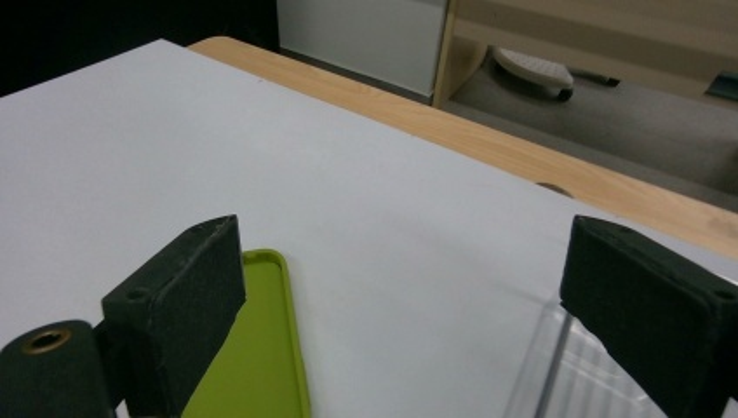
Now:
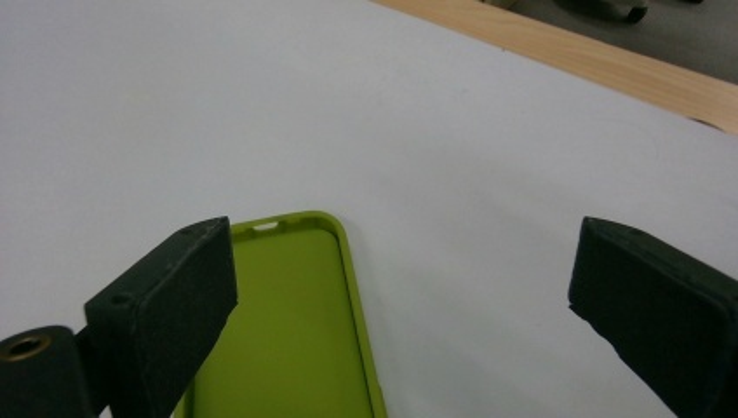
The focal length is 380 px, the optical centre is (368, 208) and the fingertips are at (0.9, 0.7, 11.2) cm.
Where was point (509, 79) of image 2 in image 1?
[414, 156]
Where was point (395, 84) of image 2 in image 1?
[332, 160]
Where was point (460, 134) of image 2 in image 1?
[375, 195]
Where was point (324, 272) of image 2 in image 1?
[270, 291]
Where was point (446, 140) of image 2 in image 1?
[365, 199]
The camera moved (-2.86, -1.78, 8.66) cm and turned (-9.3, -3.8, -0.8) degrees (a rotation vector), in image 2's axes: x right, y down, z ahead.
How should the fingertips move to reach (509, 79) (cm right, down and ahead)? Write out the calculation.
Same point in image 1: (414, 156)
Lens distortion: small
Corrected for the turn = (414, 156) rotated by (9.3, 3.8, 0.8) degrees = (443, 91)
Disparity in x = 443 - 509 = -66 px
Pixels from centre = 443 - 368 = 75 px
Depth = (focal length × move right - pixels from centre × move ahead) / disparity = (380 × (-2.86) - 75 × 8.66) / (-66) = (-1086.8 - 649.5) / (-66) = -1736.3 / (-66) = 26.3 cm
Right of the camera = (x - centre x) × depth / focal length = (509 - 368) × 26.3 / 380 = 9.8 cm
Down from the camera = (y - centre y) × depth / focal length = (79 - 208) × 26.3 / 380 = -8.9 cm
From the fingertips = (right, down, depth) - fingertips = (9.8, -8.9, 26.3) - (0.9, 0.7, 11.2) = (8.9, -9.6, 15.1) cm
Between the fingers? no
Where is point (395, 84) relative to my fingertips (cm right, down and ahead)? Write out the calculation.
Same point in image 1: (332, 160)
Lens distortion: small
Corrected for the turn = (332, 160) rotated by (9.3, 3.8, 0.8) degrees = (358, 95)
Disparity in x = 358 - 395 = -37 px
Pixels from centre = 358 - 368 = -10 px
Depth = (focal length × move right - pixels from centre × move ahead) / disparity = (380 × (-2.86) - (-10) × 8.66) / (-37) = (-1086.8 - (-86.6)) / (-37) = -1000.2 / (-37) = 27.0 cm
Right of the camera = (x - centre x) × depth / focal length = (395 - 368) × 27.0 / 380 = 1.9 cm
Down from the camera = (y - centre y) × depth / focal length = (84 - 208) × 27.0 / 380 = -8.8 cm
From the fingertips = (right, down, depth) - fingertips = (1.9, -8.8, 27.0) - (0.9, 0.7, 11.2) = (1.0, -9.5, 15.8) cm
Between the fingers? no
